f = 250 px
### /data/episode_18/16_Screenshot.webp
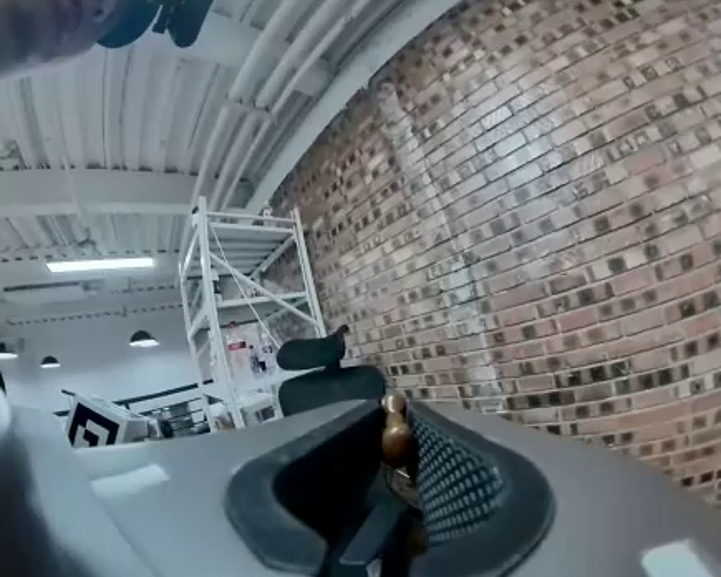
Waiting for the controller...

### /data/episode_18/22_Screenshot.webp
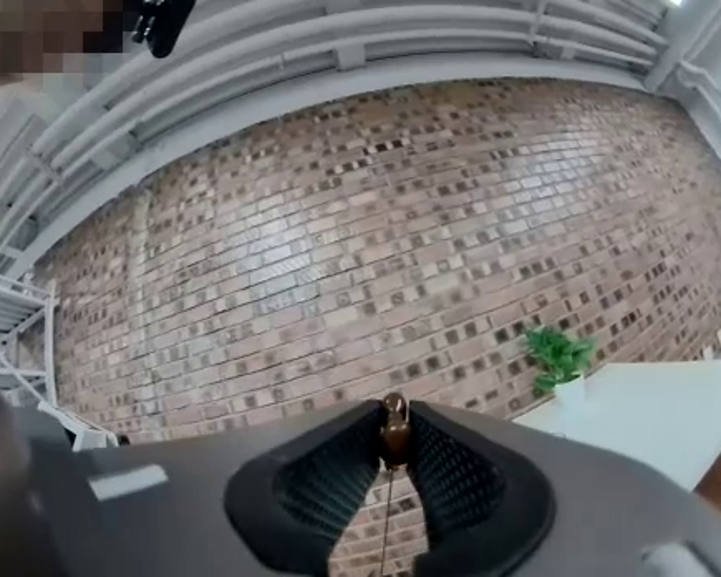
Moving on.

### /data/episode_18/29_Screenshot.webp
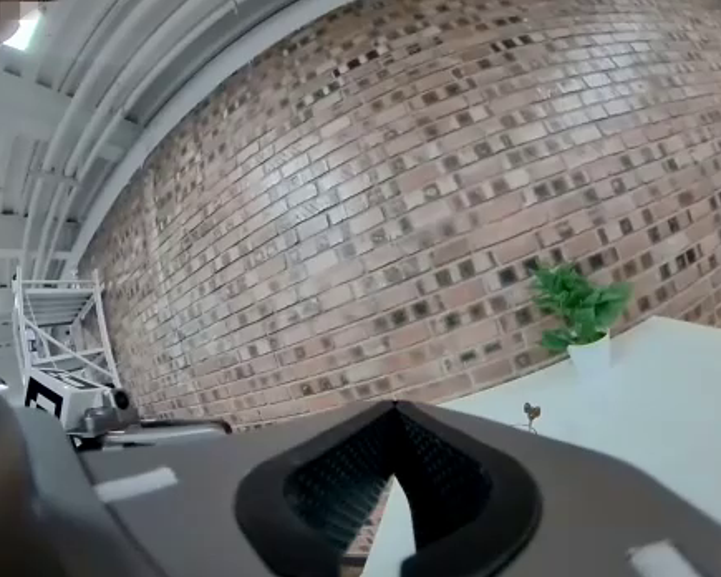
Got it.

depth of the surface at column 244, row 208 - 35.3 inches
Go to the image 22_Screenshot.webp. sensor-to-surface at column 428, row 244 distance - 34.4 inches
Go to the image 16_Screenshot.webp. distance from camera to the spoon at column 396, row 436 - 3.8 inches
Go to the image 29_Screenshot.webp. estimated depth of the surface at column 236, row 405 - 37.7 inches
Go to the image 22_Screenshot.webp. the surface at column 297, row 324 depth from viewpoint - 33.8 inches
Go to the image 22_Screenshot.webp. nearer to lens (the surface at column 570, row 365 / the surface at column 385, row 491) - the surface at column 570, row 365
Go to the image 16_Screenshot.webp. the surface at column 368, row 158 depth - 44.8 inches
